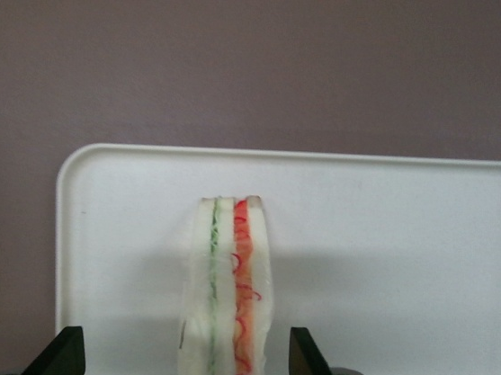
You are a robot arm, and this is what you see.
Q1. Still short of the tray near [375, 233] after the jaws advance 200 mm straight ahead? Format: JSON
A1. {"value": false}

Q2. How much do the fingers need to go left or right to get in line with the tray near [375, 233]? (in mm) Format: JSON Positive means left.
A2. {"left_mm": -140}

